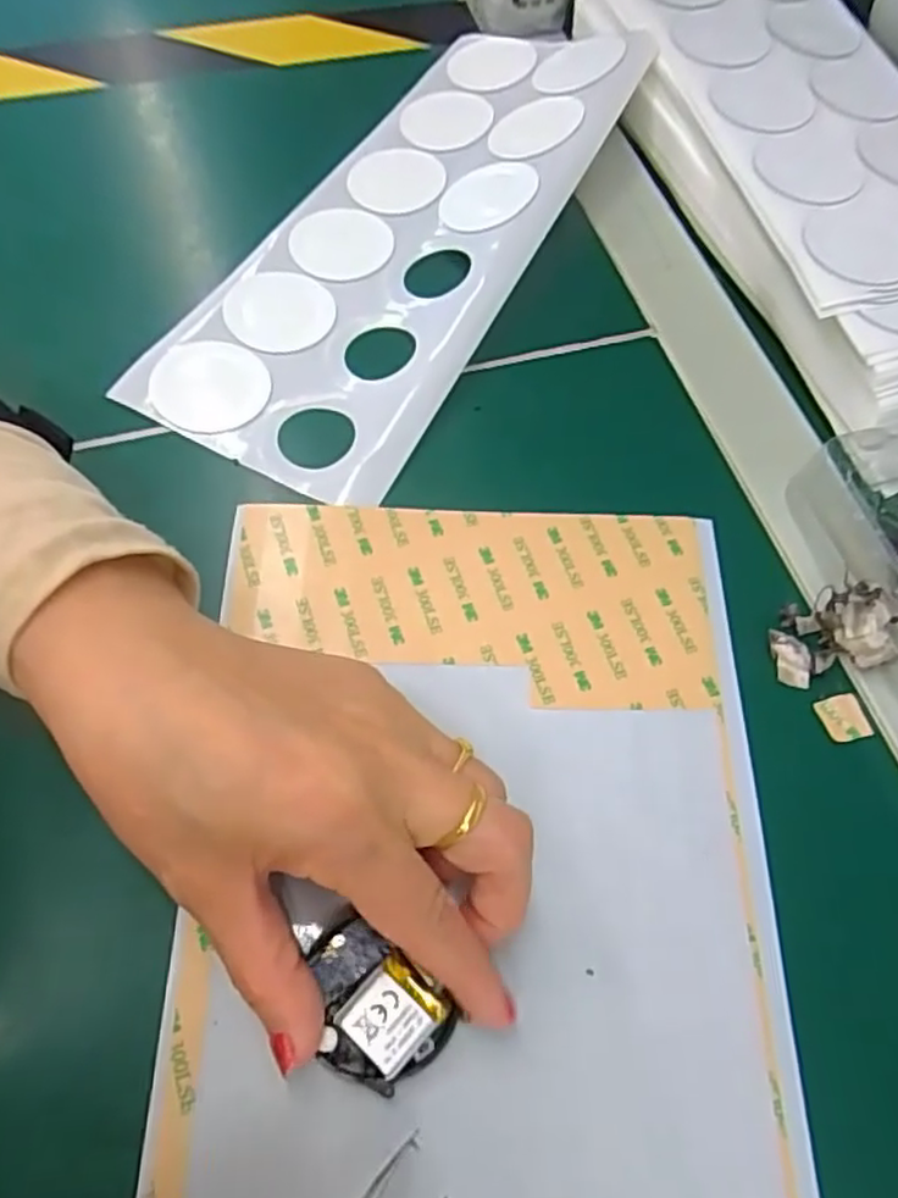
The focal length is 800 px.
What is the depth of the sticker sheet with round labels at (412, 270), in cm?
33.4
